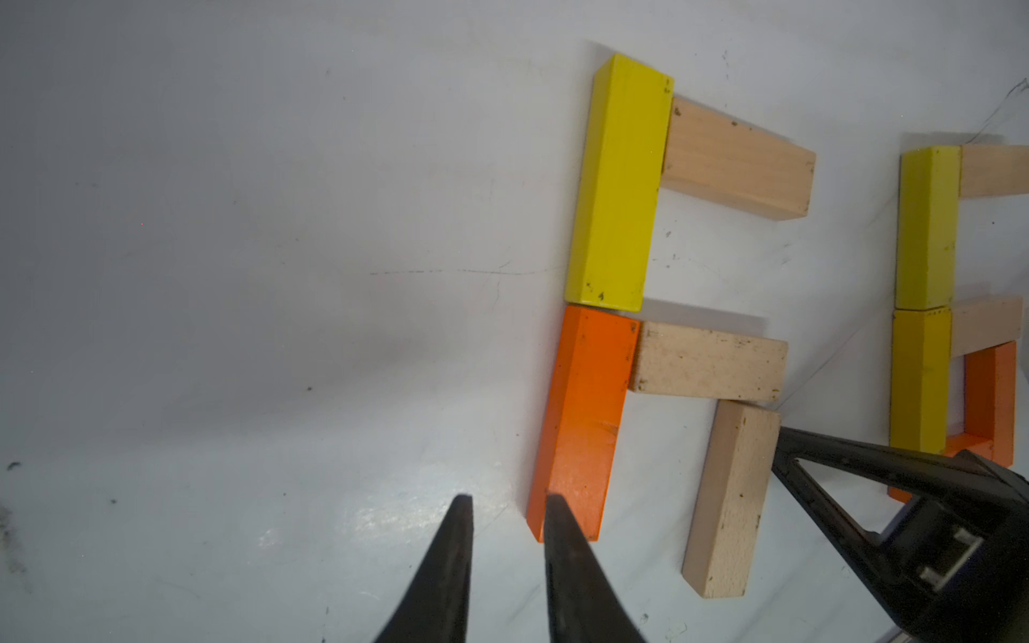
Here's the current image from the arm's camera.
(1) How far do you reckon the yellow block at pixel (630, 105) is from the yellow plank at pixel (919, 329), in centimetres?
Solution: 22.9 centimetres
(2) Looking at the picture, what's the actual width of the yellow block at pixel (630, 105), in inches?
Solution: 1.2 inches
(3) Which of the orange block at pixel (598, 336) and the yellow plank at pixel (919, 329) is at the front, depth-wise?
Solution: The orange block
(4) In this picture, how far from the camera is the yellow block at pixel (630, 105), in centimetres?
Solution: 13.7 centimetres
